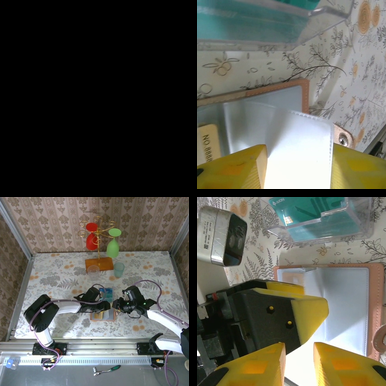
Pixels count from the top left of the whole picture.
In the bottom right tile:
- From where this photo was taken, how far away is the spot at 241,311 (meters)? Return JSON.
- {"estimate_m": 0.114}
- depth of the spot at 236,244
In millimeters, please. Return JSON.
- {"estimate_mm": 138}
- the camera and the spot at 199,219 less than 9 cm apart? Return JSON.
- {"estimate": false}
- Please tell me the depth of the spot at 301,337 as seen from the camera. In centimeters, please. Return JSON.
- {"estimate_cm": 11.2}
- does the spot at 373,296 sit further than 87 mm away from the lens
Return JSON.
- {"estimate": true}
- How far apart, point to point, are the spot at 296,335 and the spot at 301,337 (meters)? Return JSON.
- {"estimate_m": 0.004}
